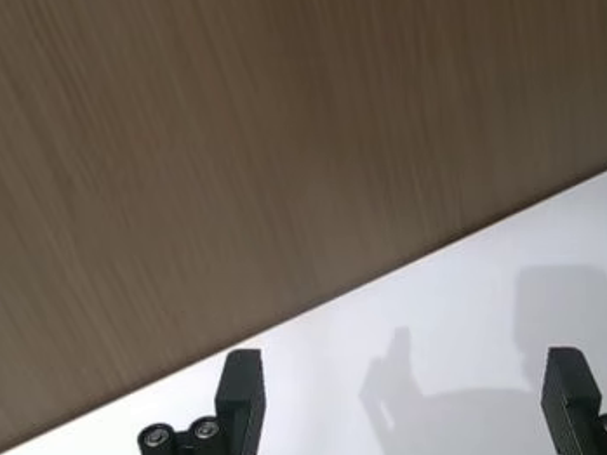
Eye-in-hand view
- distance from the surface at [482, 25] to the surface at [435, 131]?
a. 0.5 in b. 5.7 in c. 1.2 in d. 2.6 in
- d. 2.6 in
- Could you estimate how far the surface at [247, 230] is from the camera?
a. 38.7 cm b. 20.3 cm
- a. 38.7 cm
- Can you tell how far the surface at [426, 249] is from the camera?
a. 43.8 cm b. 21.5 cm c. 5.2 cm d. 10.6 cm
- a. 43.8 cm
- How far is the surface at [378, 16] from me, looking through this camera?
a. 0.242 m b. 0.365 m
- b. 0.365 m
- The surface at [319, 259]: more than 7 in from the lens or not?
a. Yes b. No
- a. Yes
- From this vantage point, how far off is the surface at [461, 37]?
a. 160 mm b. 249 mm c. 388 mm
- c. 388 mm
